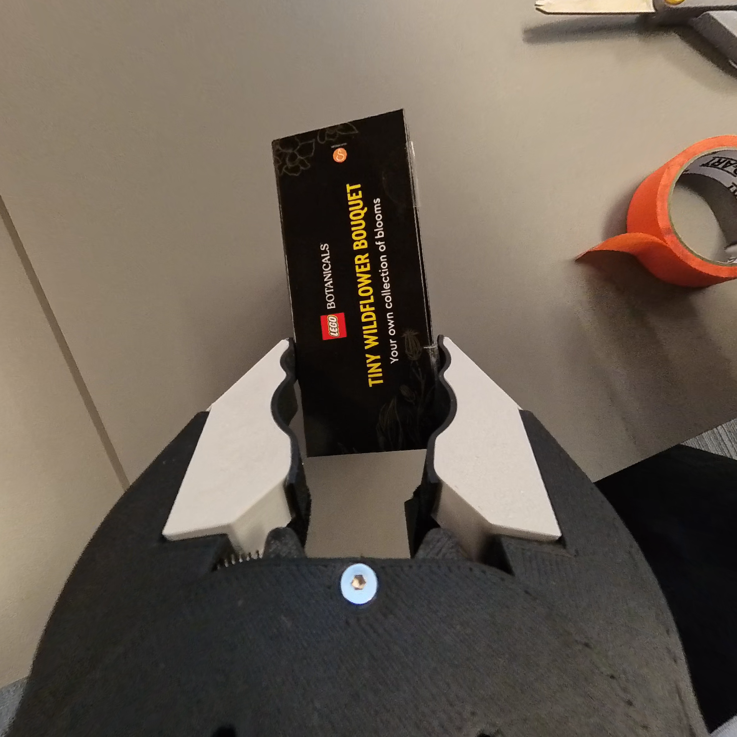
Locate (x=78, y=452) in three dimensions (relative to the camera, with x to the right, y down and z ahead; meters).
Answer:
(-0.267, 0.078, 0.285)

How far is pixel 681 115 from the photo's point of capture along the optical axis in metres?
0.23

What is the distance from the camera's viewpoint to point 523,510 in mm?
64

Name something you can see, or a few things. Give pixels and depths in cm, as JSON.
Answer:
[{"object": "upright black box", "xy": [351, 255], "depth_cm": 13.0}]

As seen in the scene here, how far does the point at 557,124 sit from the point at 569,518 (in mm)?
298

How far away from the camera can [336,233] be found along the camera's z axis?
131 millimetres

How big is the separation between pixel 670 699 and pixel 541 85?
0.34 m

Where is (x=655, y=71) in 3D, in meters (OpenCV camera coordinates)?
(0.219, -0.226, 0.236)

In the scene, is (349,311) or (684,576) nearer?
(349,311)

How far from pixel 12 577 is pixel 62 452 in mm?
125

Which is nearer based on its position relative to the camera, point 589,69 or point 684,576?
point 684,576

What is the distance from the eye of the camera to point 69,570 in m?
0.28

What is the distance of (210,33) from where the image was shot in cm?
24.6

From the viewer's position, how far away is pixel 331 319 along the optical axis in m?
0.13

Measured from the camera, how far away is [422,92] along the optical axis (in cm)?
24.1

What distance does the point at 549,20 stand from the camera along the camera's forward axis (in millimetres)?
239

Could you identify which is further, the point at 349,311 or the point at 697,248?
the point at 697,248

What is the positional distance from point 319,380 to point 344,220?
2.72 inches
